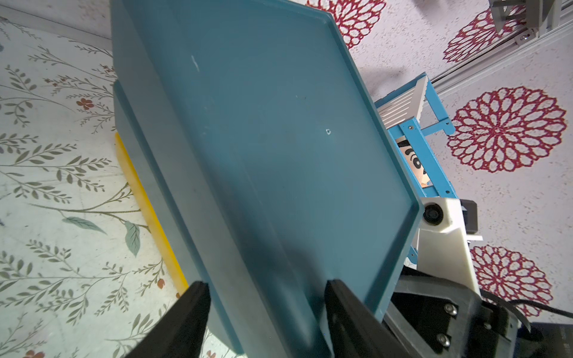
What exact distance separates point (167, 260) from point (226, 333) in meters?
0.130

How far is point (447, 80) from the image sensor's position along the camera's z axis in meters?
0.619

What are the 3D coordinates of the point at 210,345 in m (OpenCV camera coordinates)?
(-0.077, 0.198, 0.252)

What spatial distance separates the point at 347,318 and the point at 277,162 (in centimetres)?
7.3

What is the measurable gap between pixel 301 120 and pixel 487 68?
776 mm

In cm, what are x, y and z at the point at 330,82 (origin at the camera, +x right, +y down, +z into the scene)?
(5.0, -7.8, 17.4)

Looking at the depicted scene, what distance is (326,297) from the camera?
9.6cm

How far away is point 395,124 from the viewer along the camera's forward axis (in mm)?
374

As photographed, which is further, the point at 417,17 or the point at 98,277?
the point at 417,17

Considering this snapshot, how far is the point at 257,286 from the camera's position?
81mm

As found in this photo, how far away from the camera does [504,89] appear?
557 mm

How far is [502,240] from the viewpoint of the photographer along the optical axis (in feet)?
1.831

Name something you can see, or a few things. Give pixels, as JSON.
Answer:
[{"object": "yellow strip", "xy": [148, 211]}]

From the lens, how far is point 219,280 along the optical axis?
11.0 cm

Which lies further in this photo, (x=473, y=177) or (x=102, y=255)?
(x=473, y=177)

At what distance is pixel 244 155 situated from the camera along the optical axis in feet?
0.332

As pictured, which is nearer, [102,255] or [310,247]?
[310,247]

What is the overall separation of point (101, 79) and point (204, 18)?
259 millimetres
